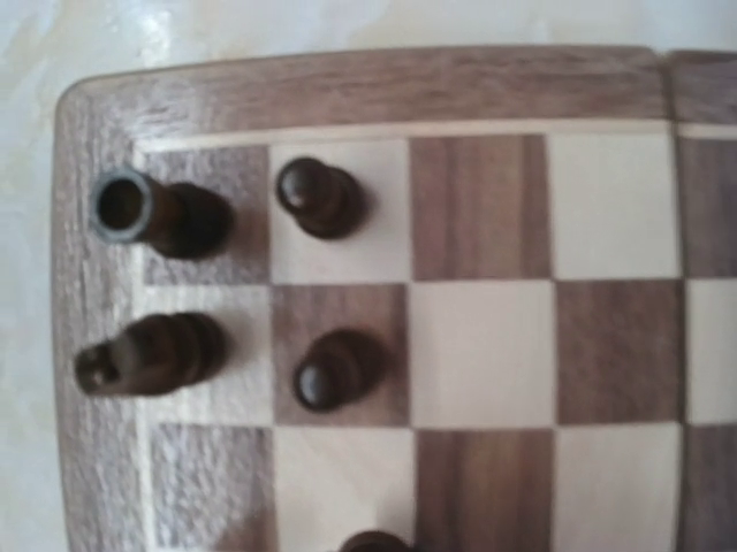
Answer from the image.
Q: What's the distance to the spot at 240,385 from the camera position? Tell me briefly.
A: 12.6 cm or so.
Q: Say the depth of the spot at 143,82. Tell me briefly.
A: Around 13.0 cm.
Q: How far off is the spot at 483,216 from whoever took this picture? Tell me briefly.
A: 12.0 cm or so.
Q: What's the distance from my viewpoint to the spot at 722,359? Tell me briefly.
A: Around 11.4 cm.
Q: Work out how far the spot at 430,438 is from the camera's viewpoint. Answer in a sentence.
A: It's 12.0 cm away.
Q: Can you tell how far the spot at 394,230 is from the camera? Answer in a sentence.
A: It's roughly 12.2 cm from the lens.
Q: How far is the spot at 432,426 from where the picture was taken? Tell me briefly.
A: About 12.1 cm.
